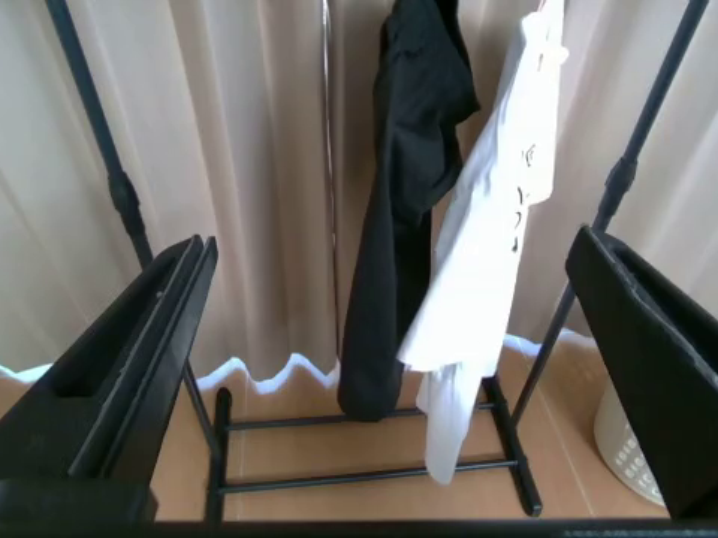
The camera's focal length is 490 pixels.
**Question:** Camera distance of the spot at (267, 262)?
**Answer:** 110 centimeters.

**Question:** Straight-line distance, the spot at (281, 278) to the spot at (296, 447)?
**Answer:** 47 centimeters.

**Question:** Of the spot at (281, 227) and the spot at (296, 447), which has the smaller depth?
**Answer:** The spot at (281, 227).

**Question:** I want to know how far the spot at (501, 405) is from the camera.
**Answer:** 135 centimeters.

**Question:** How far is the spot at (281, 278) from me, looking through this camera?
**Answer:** 114 centimeters.

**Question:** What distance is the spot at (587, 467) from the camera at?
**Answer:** 124 centimeters.

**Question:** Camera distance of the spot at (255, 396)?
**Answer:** 138 centimeters.

